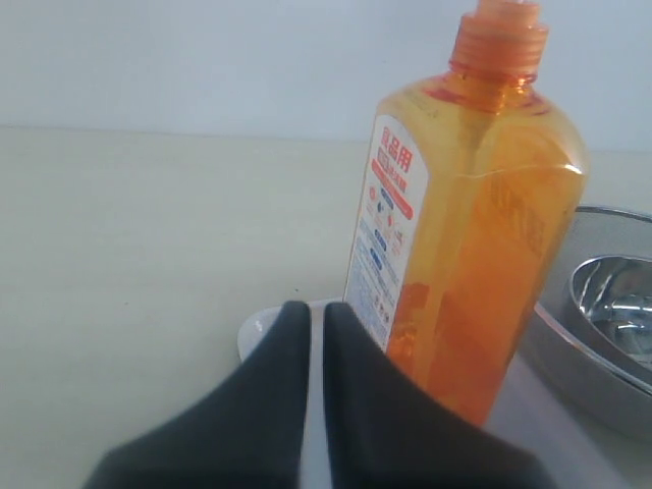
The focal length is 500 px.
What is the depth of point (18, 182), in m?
0.543
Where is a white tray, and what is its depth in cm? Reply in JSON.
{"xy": [528, 418], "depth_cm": 33.5}
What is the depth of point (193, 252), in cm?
46.2
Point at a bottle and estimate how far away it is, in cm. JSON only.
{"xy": [479, 165], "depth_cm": 20.8}
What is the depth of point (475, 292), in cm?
24.9
